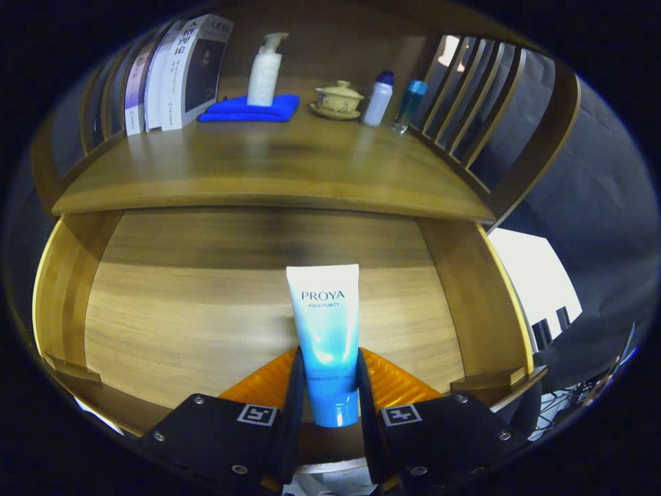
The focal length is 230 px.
Between the small white bottle at <379, 100> and the spot at pixel <370, 377>, the object deeper in the scene is the small white bottle at <379, 100>.
A straight line from the white-to-blue cosmetic tube at <327, 331> to the small white bottle at <379, 100> would be 37.6 cm long.
From where the picture was taken, the teal bottle at <410, 103> is about 31.2 cm away.
Ranking the blue cloth at <247, 111> and the white-to-blue cosmetic tube at <327, 331> by depth, the farther comes out as the blue cloth.
The saucer at <334, 114> is farther from the camera than the wooden drawer at <172, 324> by 12.3 cm.
